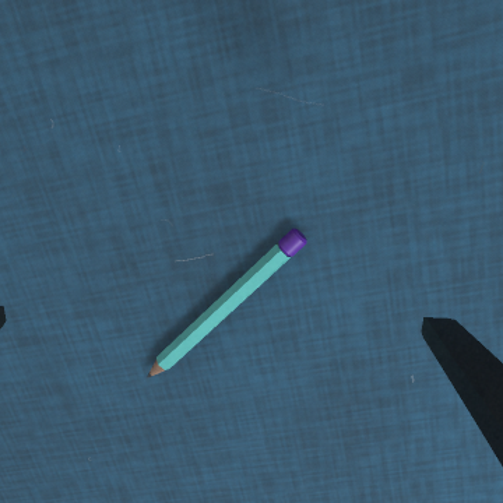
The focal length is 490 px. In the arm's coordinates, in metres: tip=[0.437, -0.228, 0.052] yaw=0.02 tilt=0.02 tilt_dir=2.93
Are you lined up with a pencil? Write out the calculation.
Pencil: pixel (229, 301)
Where the gripper would land: (228, 218)
Offset right in the image ≈ 0.001 m
Offset up in the image ≈ -0.031 m
Image right, in the arm's axes = (cos(yaw), sin(yaw)) = (cos(0.02), sin(0.02)) = (1.000, 0.020)
Image up, in the arm's axes = (-sin(yaw), cos(yaw)) = (-0.020, 1.000)
Move = offset right × image right + offset up × image up = 0.001 × (1.000, 0.020) + (-0.031) × (-0.020, 1.000) = (0.002, -0.031) m
Target = tip + move = (0.437, -0.228) + (0.002, -0.031) = (0.439, -0.259) m
Length of the move = √(0.002² + (-0.031)²) = 0.031 m
Lined up (within 0.02 m)? 0.031 ≥ 0.02, so no
